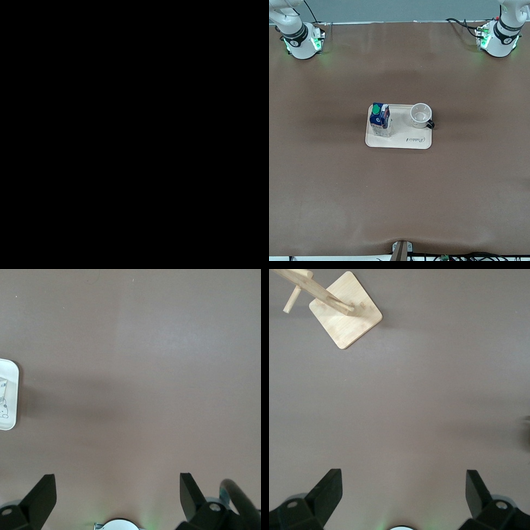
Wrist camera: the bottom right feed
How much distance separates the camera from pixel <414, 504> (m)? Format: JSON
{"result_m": 0.691}

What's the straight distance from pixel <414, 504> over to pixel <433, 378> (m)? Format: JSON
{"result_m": 0.420}

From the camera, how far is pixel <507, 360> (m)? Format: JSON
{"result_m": 0.585}

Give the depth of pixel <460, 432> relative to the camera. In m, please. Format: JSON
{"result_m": 0.634}

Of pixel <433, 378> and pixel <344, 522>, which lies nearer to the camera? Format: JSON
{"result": "pixel <433, 378>"}

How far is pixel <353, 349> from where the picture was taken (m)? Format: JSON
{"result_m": 0.645}

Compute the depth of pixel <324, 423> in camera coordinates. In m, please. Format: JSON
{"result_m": 0.693}

